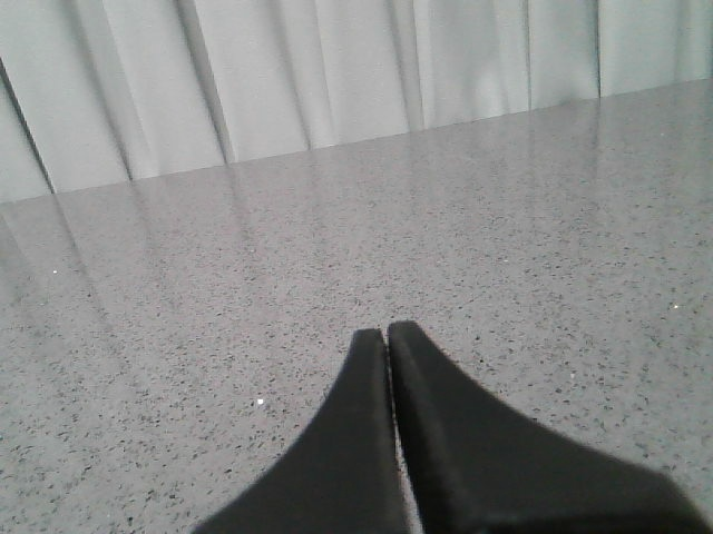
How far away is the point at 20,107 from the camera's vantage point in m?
0.689

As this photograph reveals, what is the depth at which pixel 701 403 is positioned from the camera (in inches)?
8.91

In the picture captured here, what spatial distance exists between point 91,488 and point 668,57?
2.524 ft

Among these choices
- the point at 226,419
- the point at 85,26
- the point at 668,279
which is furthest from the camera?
the point at 85,26

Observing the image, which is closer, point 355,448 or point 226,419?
point 355,448

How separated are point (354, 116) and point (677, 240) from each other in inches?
17.47

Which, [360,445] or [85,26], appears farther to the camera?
[85,26]

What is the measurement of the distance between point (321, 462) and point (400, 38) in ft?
2.246

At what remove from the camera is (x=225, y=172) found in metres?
0.686

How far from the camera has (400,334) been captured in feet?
0.345

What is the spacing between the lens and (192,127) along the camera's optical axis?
708 millimetres

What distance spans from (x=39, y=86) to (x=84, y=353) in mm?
471

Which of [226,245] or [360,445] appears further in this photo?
[226,245]

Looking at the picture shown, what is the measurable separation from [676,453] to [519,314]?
0.107m

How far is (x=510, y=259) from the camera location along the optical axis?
0.362m

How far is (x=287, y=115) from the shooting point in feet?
2.331

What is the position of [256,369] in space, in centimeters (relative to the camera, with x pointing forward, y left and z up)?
(29.8, 4.6, -7.0)

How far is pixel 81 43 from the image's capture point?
2.190 ft

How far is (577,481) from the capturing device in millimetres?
55

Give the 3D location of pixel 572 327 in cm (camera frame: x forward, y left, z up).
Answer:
(28.4, -11.8, -4.4)

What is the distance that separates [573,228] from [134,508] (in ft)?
1.039

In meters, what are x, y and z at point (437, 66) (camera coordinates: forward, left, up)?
(0.691, -0.119, 0.220)

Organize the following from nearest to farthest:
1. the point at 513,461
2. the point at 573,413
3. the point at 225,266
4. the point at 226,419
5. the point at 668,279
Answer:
1. the point at 513,461
2. the point at 573,413
3. the point at 226,419
4. the point at 668,279
5. the point at 225,266
